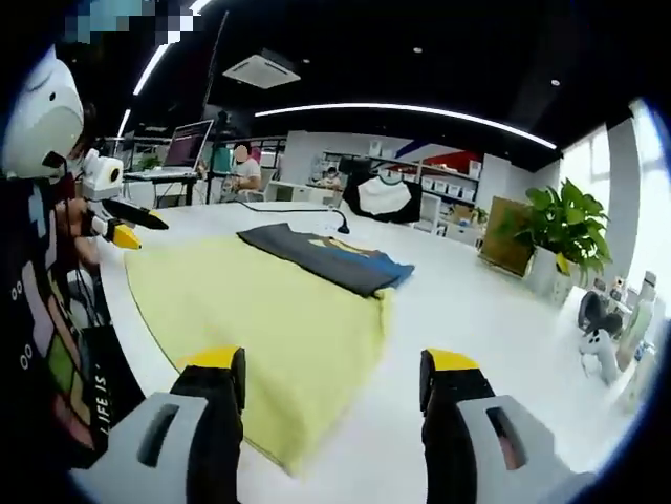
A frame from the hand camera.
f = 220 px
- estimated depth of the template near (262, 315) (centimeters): 21.2
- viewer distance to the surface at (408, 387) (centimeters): 14.7
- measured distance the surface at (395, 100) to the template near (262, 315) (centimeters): 433.1
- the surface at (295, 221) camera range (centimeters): 72.1
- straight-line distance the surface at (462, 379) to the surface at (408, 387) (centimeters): 9.8
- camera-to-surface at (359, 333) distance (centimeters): 21.2
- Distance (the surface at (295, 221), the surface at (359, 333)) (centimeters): 56.1
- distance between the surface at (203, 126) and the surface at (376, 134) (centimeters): 537.5
